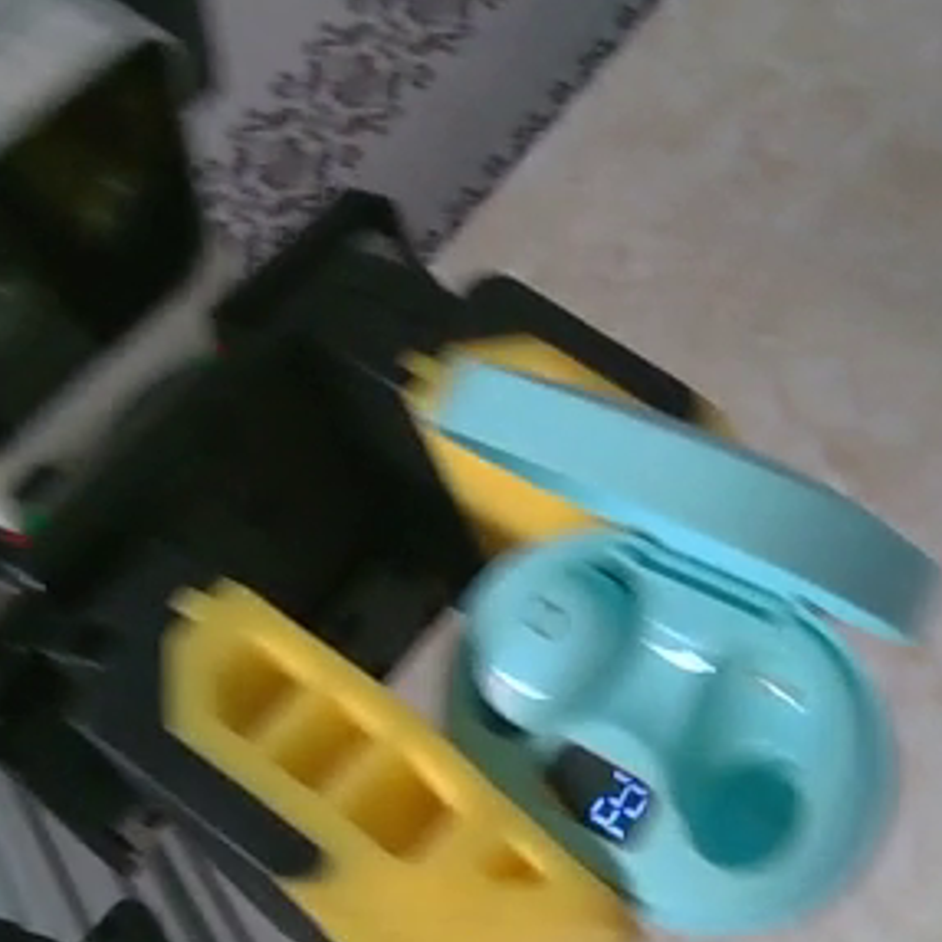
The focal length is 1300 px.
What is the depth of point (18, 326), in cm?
13.9
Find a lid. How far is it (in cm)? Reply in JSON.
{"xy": [733, 510], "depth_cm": 12.0}
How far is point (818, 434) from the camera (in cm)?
53.3
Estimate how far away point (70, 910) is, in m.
0.642
